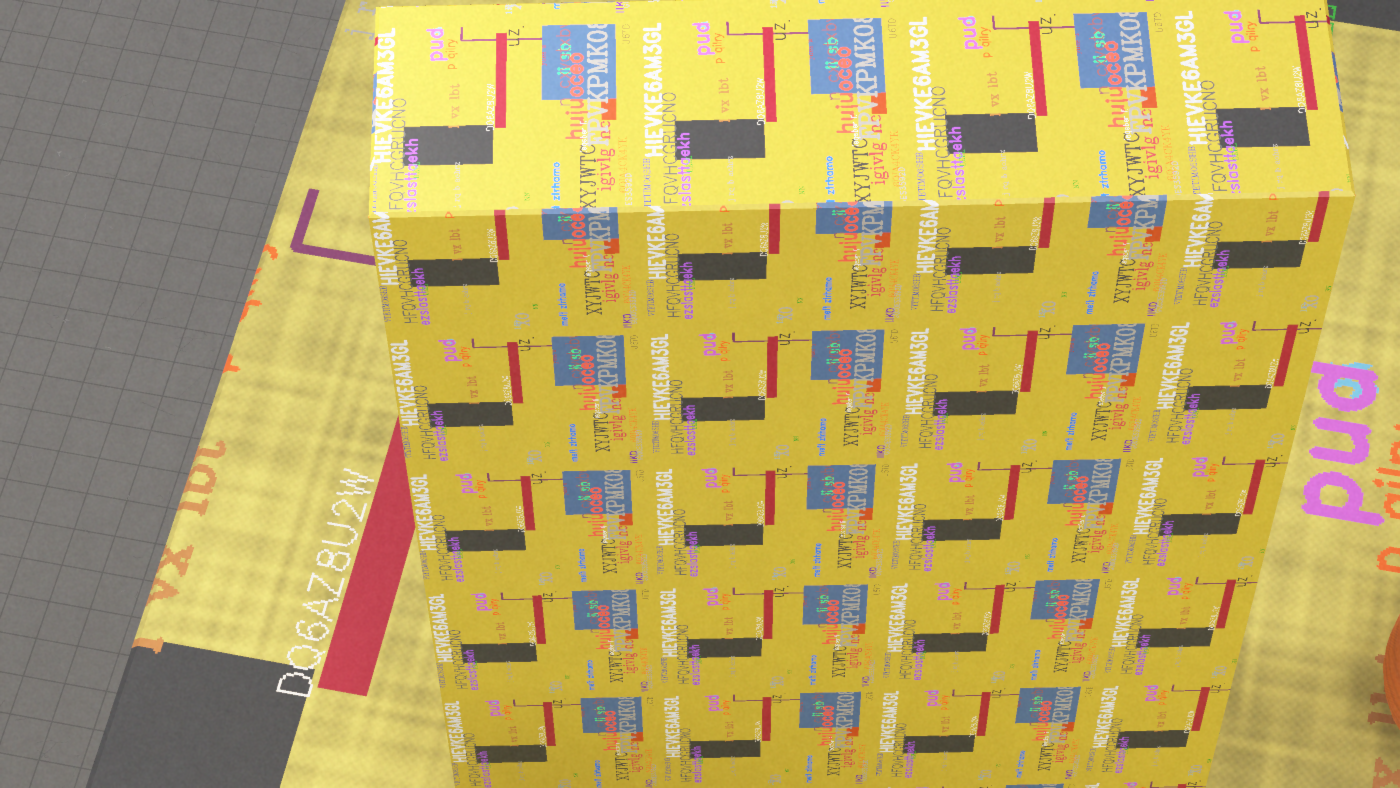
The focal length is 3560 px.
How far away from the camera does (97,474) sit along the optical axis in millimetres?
1709

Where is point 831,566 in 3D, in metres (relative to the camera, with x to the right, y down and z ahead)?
(0.030, 0.040, 0.814)

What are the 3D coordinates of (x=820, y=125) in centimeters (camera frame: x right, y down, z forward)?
(2.4, -5.3, 70.4)

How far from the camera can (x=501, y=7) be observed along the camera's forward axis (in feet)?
2.36

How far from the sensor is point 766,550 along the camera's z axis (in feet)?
2.65

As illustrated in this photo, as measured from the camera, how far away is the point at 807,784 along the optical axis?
2.986 ft

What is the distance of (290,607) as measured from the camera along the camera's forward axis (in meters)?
0.96

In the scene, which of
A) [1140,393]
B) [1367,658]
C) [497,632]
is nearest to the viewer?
[1140,393]

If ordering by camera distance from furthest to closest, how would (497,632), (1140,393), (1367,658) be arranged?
(1367,658) > (497,632) > (1140,393)

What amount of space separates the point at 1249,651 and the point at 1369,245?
0.458 ft

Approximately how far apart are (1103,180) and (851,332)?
0.07 metres

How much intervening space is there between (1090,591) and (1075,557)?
0.67 inches

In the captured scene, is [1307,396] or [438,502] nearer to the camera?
[438,502]

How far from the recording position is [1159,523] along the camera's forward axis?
0.80 meters

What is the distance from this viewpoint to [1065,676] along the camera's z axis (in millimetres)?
863

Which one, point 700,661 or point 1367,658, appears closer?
point 700,661

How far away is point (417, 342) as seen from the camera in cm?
73.2

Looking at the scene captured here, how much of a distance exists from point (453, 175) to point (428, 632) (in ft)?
0.93

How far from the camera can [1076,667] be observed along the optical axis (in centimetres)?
85.9

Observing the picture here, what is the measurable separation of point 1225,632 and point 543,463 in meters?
0.18

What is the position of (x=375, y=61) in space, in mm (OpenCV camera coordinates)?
(-65, -67, 714)

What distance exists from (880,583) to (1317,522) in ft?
0.66
